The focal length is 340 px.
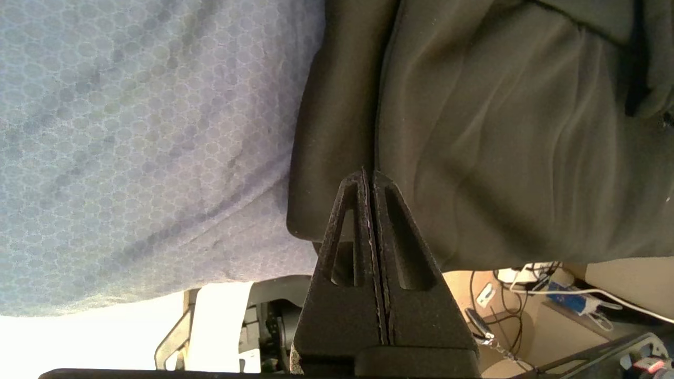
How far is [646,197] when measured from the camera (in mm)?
329

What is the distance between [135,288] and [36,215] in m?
0.073

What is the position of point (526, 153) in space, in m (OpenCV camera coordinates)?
(0.147, -0.032, 0.267)

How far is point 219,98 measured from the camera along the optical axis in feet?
0.616

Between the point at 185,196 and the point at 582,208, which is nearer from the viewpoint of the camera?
the point at 185,196

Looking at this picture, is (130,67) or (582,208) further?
(582,208)

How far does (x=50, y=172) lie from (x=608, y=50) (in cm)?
39.2

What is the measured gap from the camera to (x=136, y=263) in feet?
0.695

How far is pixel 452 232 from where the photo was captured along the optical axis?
0.900 ft

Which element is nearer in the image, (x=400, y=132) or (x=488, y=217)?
(x=400, y=132)

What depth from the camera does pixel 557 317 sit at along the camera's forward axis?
131.8 centimetres

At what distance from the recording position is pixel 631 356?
46.4 centimetres

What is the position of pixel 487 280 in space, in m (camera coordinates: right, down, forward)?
(0.542, 0.312, 1.236)

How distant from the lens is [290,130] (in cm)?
20.8

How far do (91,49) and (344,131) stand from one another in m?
0.130

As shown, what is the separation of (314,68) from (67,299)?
0.675ft

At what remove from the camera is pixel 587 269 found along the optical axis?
4.231 feet

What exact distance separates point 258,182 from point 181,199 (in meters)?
0.046

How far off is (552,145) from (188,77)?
0.270 meters

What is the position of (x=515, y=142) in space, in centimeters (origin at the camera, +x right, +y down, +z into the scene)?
(13.5, -3.9, 25.9)

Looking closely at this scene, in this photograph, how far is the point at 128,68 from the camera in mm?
172
